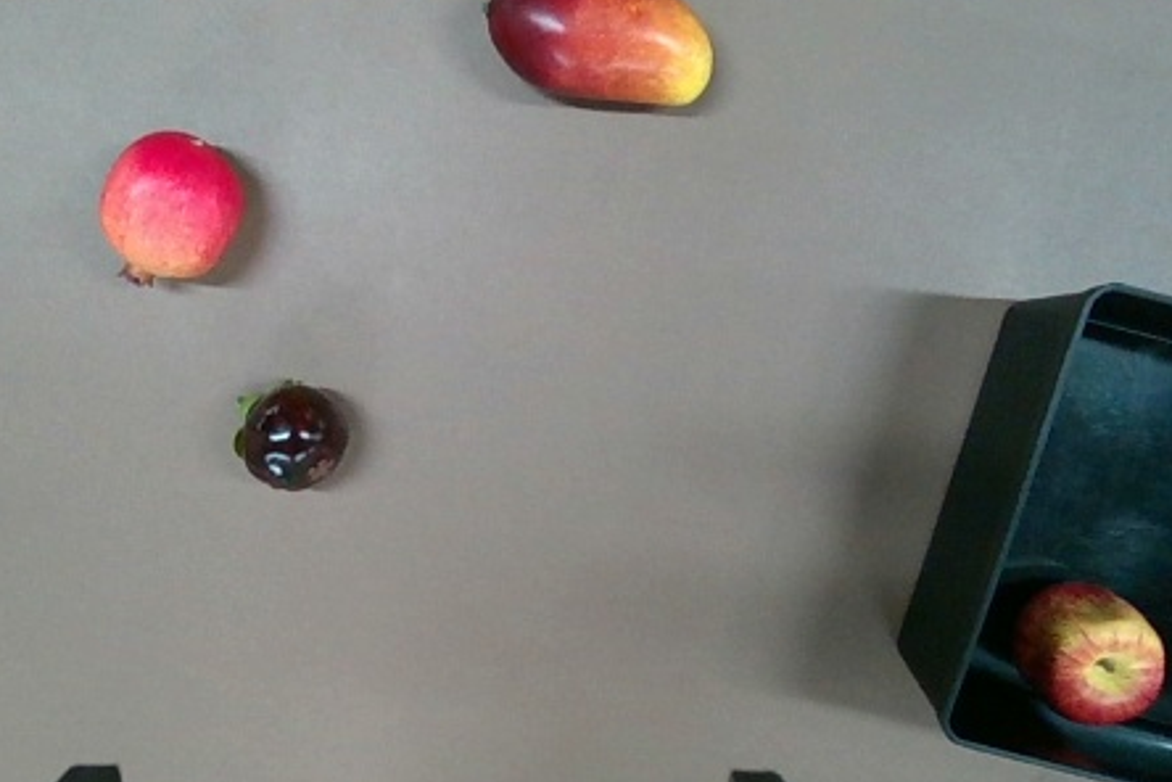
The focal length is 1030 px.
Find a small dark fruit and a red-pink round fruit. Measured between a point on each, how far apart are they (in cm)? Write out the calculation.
Small dark fruit: pixel (296, 431), depth ≈ 56.9 cm
Red-pink round fruit: pixel (172, 202), depth ≈ 53.5 cm
Difference in the image plane ≈ 13.4 cm
Depth difference = 56.9 − 53.5 = 3.4 cm
Distance = √(difference in the image plane² + depth difference²) = √(13.4² + 3.4²) = 13.8 cm
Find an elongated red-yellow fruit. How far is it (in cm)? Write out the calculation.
Pixel: (595, 35)
Opposite edges: (490, 26), (712, 43)
Size in pixels = √((712 − 490)² + (43 − 26)²) = 223 px
Physical size ≈ 11.6 cm
Depth = focal length × physical size / size in pixels = 1030 × 11.6 / 223 = 53.6 cm
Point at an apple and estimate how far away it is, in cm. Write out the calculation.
Pixel: (1088, 648)
Opposite edges: (1045, 696), (1133, 609)
Size in pixels = √((1133 − 1045)² + (696 − 609)²) = 124 px
Physical size ≈ 6.6 cm
Depth = focal length × physical size / size in pixels = 1030 × 6.6 / 124 = 54.8 cm
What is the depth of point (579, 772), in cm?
64.3
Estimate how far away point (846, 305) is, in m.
0.590
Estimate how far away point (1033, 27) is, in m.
0.559
